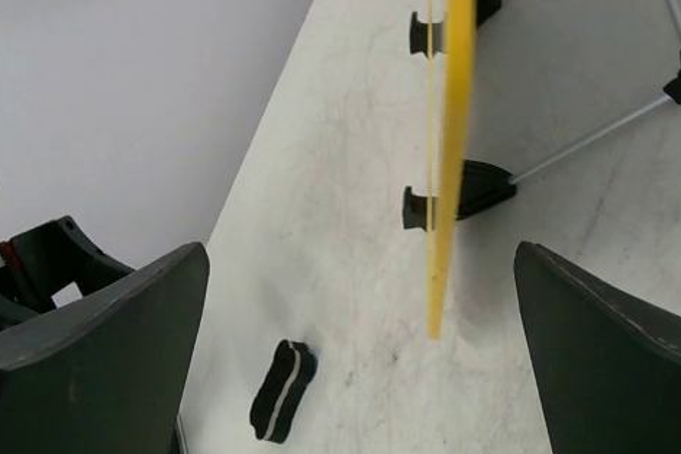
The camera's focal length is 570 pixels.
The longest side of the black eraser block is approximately 7.3 cm.
